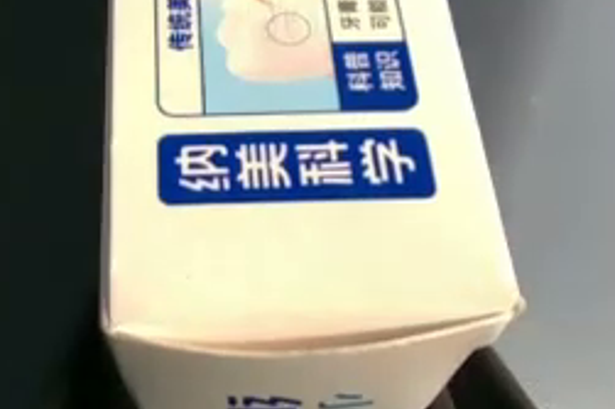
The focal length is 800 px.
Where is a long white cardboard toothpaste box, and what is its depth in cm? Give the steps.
Location: (312, 280)
Opposite edges: (106, 186), (491, 186)
Size in the image = 491 − 106 = 385 px
Actual size ≈ 3.9 cm
Distance = focal length × actual size / size in the image = 800 × 3.9 / 385 = 8.1 cm
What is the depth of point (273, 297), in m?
0.076
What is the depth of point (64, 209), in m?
0.158
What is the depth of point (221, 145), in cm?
8.4
